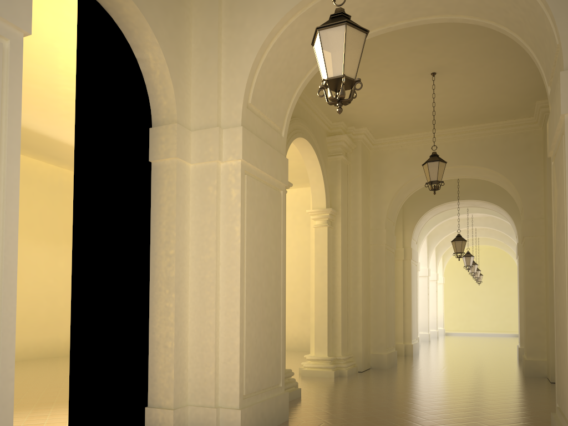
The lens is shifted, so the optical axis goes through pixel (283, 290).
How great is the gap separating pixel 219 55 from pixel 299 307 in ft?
46.1

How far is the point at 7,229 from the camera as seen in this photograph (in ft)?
10.6

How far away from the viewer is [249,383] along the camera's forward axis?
634cm

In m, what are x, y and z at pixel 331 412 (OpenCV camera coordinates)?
(0.78, 1.98, 7.91)

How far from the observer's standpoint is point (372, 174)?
1419cm

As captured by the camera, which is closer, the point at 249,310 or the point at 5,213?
the point at 5,213

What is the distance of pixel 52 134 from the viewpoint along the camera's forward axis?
13986 mm

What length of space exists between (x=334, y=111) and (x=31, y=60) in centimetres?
674

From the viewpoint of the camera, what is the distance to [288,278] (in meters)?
20.1

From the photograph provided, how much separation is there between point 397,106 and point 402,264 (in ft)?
24.4

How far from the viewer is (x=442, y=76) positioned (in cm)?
1023

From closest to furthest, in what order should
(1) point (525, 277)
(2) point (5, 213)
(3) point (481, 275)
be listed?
(2) point (5, 213) → (1) point (525, 277) → (3) point (481, 275)

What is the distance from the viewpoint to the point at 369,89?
10.8 meters

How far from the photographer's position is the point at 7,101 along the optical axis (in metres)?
3.26

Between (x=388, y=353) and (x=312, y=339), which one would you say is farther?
(x=388, y=353)

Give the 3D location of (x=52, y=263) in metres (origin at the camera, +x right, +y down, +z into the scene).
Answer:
(-8.05, -0.95, 16.89)

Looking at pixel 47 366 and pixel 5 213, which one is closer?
pixel 5 213

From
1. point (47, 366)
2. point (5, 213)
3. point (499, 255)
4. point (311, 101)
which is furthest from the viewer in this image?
point (499, 255)

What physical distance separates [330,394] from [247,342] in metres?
3.89

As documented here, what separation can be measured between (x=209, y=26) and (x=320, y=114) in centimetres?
607

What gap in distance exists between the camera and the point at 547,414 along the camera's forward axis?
780cm

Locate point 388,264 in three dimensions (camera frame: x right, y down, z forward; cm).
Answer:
(306, -75, 1430)

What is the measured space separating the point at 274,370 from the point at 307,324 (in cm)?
1267
